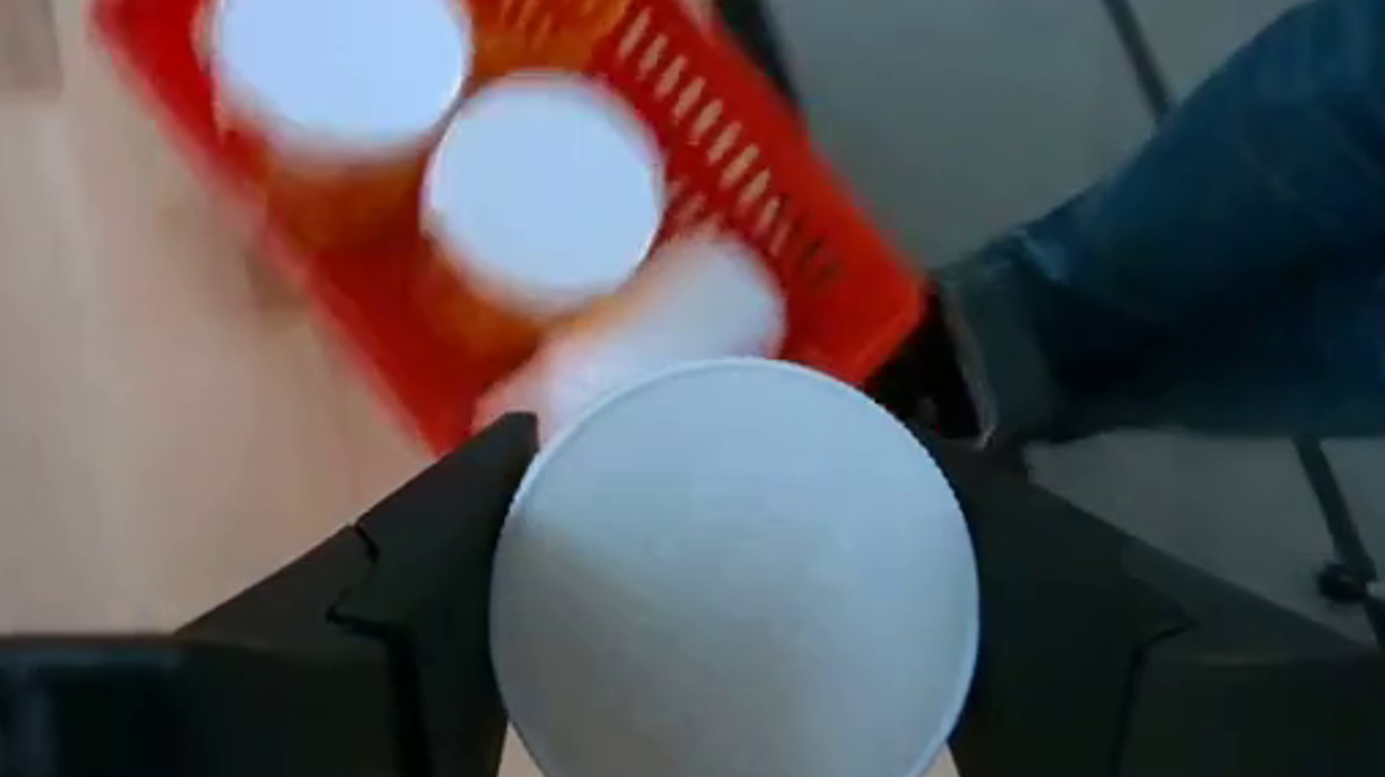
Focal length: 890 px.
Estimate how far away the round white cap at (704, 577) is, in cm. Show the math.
Real size ≈ 4.4 cm
Edge pixels: (494, 577), (974, 577)
Size in the image = 974 - 494 = 480 px
Depth = focal length * real size / size in the image = 890 * 4.4 / 480 = 8.2 cm
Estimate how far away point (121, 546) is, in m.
0.19
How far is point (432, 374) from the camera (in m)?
0.19
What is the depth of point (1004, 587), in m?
0.08
